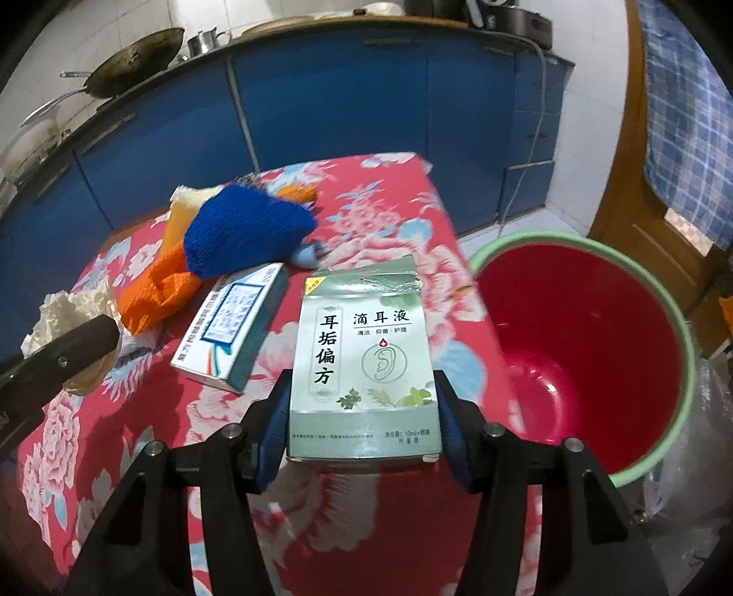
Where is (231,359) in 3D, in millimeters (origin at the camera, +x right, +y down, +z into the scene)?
(-72, 31, 139)

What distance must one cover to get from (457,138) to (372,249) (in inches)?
28.97

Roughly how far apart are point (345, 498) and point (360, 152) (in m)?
0.705

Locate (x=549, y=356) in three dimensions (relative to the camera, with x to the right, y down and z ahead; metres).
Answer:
(0.286, 0.082, 0.362)

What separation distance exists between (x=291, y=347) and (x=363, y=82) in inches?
24.97

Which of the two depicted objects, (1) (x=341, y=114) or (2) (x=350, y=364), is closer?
(2) (x=350, y=364)

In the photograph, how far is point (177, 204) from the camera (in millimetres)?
173

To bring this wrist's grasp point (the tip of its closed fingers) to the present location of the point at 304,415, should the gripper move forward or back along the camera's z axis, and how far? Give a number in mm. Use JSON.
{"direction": "back", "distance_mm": 33}

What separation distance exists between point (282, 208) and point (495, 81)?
887 millimetres

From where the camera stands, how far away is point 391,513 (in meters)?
0.100

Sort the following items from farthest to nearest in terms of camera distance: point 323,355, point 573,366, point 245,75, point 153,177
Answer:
1. point 153,177
2. point 245,75
3. point 573,366
4. point 323,355

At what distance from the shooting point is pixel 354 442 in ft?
0.293

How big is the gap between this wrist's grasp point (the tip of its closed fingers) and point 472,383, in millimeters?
55

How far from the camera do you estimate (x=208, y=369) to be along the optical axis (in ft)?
0.447

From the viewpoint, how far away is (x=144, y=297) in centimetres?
14.4

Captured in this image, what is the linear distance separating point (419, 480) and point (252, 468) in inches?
3.12

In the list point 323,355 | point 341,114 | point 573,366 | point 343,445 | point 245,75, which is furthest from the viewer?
point 341,114

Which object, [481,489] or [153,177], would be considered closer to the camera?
[481,489]

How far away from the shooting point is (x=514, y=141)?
810 millimetres

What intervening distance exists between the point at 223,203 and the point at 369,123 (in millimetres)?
581

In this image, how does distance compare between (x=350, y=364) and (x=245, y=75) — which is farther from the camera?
(x=245, y=75)

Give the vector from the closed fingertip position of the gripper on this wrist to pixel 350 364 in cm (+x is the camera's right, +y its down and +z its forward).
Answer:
(-0.7, -1.2, -2.1)

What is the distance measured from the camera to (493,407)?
12.4 cm

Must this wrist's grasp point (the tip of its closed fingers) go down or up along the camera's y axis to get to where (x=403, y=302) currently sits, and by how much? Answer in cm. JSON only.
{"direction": "up", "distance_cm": 3.7}

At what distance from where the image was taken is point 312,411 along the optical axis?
97mm

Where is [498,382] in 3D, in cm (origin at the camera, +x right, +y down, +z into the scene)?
(7.1, 4.2, 13.2)

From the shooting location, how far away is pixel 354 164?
1.074 feet
